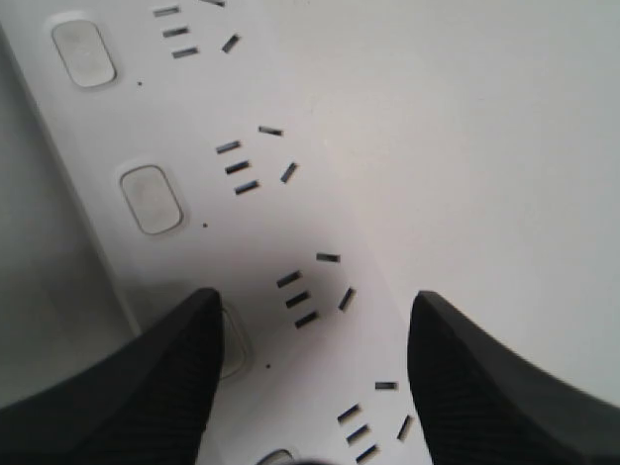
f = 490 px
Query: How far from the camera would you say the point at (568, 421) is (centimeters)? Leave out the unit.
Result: 6.4
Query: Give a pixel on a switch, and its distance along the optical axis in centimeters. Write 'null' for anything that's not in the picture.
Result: (233, 343), 13.2 cm
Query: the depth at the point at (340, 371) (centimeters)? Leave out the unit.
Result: 14.3
